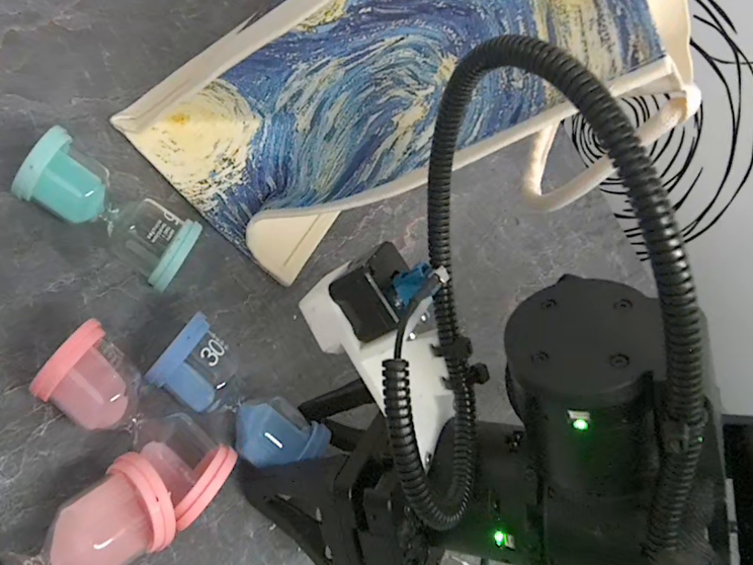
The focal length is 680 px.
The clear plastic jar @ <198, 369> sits 36.1 centimetres from the camera.
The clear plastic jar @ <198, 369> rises 4.2 centimetres from the table.
